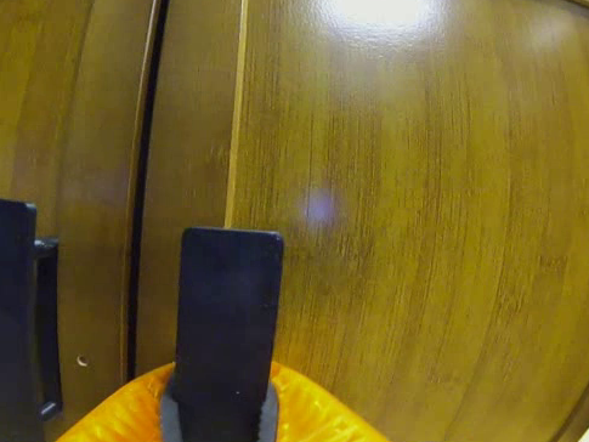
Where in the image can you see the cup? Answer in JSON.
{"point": null}
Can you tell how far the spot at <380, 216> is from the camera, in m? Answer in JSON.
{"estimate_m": 0.140}
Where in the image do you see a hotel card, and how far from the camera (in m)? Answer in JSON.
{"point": null, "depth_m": null}
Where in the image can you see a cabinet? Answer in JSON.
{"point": [406, 166]}
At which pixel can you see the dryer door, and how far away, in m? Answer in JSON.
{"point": null, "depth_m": null}
